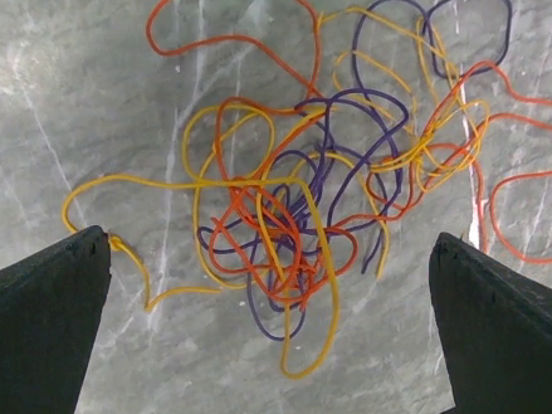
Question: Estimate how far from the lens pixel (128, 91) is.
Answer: Approximately 250 mm.

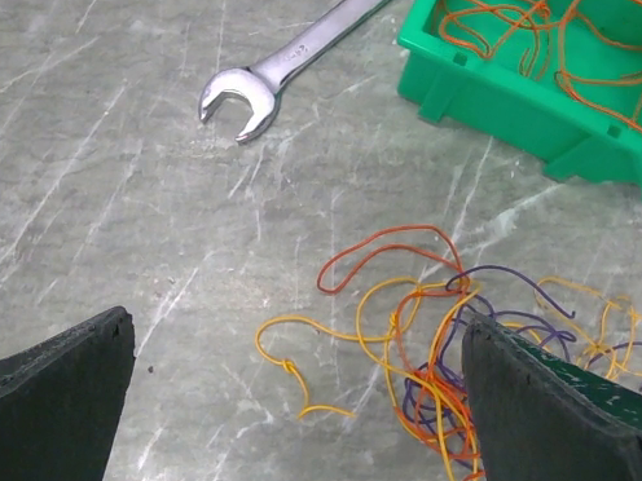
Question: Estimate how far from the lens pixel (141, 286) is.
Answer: Approximately 347 mm.

